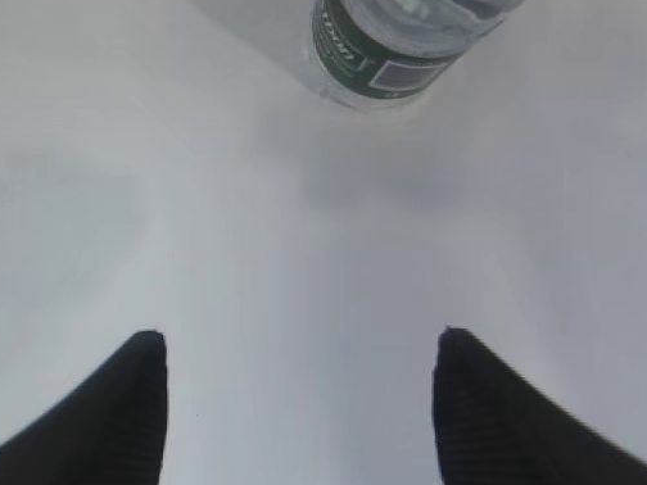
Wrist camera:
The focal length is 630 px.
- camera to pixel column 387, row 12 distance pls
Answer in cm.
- Somewhere near 17.7 cm.
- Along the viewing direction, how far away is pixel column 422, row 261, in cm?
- Roughly 27.7 cm from the viewpoint.
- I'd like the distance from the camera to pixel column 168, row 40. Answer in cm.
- It's about 26.4 cm away.
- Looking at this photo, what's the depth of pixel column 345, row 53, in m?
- About 0.217 m.
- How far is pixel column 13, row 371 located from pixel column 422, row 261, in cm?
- Best guess: 17.5 cm.
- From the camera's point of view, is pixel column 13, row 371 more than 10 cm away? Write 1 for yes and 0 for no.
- 1
